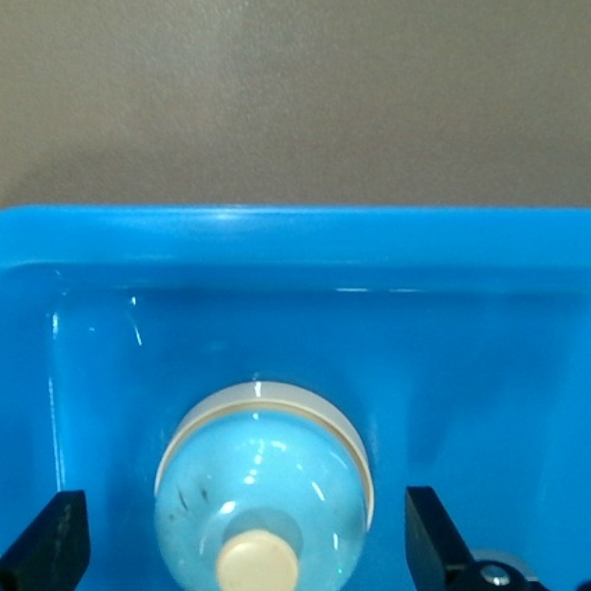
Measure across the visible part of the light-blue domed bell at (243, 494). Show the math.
True span ≈ 5.9 cm
Edge pixels: (159, 463), (364, 540)
Span in the image = sqrt((364 - 159)^2 + (540 - 463)^2) = 219 px
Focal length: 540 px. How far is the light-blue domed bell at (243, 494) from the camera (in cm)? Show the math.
Depth = focal length * true span / span in the image = 540 * 5.9 / 219 = 14.5 cm
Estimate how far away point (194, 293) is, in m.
0.159
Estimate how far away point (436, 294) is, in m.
0.158
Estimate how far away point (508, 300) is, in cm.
15.8
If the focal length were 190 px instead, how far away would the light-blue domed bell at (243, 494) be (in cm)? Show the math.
Depth = focal length * true span / span in the image = 190 * 5.9 / 219 = 5.1 cm
